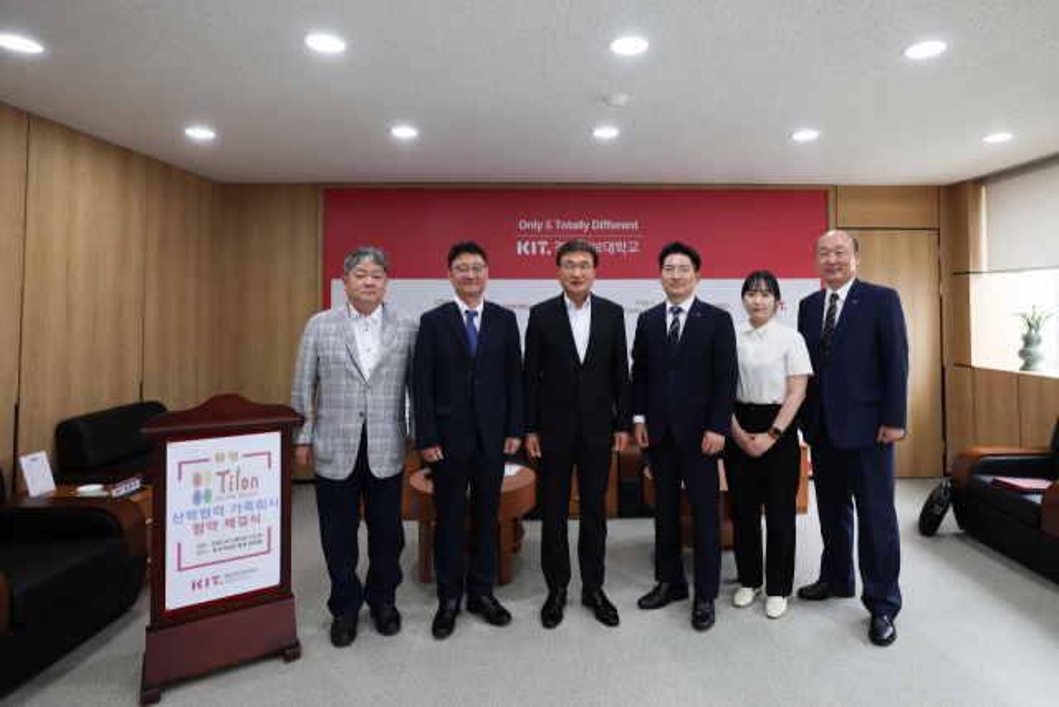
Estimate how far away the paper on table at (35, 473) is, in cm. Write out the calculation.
Edges: (32, 453), (44, 494)
Actual span: about 24.6 cm
Apparent span = sqrt((44 - 32)^2 + (494 - 453)^2) = 43 px
Focal length: about 580 px
Distance = focal length * actual span / apparent span = 580 * 24.6 / 43 = 331.8 cm
